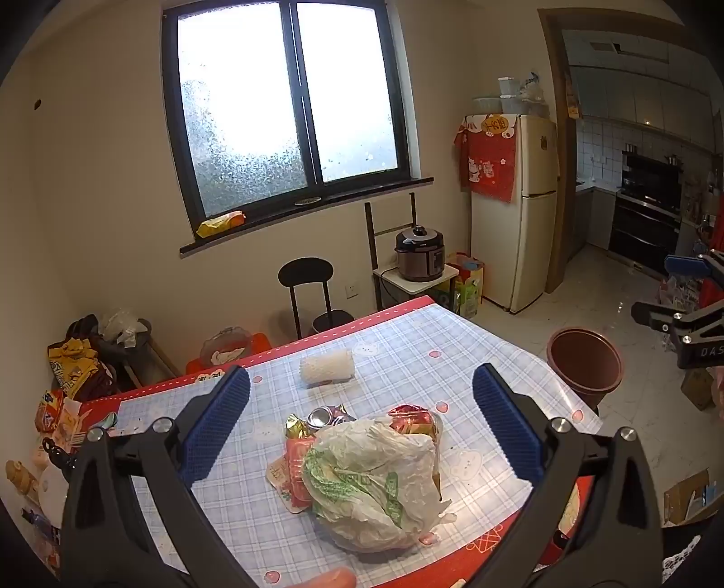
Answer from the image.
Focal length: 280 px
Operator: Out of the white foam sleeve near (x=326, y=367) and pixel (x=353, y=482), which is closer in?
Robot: pixel (x=353, y=482)
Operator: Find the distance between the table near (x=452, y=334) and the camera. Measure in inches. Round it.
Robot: 28
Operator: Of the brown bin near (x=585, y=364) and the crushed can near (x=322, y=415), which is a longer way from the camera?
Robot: brown bin
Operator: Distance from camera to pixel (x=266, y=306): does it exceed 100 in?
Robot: No
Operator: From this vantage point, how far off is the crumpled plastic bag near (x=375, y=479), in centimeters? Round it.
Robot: 29
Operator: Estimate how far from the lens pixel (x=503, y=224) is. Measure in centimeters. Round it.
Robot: 163
